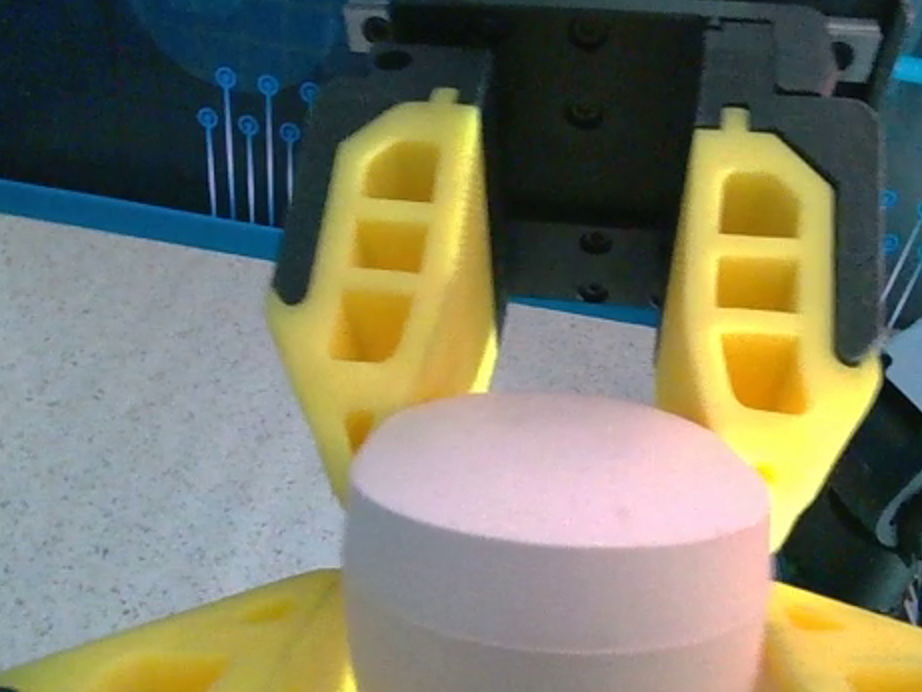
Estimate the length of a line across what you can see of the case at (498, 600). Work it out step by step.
Real span: about 3.9 cm
Opposite edges: (345, 600), (769, 600)
Apparent span = 769 - 345 = 424 px
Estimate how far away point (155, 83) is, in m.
0.661
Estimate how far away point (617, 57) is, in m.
0.126
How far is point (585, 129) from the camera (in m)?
0.138
